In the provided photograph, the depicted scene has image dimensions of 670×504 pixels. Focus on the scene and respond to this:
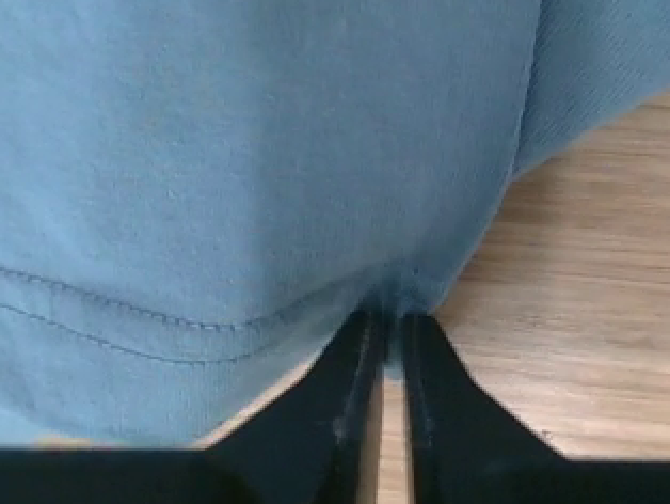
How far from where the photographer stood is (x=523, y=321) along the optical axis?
0.470 ft

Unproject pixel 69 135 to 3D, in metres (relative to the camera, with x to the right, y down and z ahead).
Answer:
(-0.043, -0.019, 0.140)

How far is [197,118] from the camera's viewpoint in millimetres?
131

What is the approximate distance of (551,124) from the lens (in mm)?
117

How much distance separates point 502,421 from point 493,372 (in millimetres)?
60

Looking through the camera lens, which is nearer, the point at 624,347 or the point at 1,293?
the point at 624,347

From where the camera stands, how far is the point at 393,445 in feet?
0.402

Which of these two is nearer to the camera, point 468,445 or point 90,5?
point 468,445

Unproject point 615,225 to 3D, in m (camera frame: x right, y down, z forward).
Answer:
(0.044, -0.004, 0.127)

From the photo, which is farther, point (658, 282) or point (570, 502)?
point (658, 282)

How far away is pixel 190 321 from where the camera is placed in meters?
0.152

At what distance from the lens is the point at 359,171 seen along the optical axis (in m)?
0.128

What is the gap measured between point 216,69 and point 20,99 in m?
0.037

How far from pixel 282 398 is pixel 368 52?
1.96 inches

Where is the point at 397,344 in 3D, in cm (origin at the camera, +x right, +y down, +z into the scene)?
(1.0, 1.4, 12.5)

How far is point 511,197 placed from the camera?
130mm

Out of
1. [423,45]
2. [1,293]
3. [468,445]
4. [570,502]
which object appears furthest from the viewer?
[1,293]

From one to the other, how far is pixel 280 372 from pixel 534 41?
77 mm

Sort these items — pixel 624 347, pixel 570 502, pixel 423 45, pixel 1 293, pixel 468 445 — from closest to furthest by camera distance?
pixel 570 502
pixel 468 445
pixel 423 45
pixel 624 347
pixel 1 293

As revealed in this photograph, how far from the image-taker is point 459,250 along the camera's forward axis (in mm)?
133

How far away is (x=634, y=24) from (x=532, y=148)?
0.023 metres

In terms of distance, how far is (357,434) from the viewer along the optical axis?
91 mm

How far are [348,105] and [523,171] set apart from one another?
1.10 inches
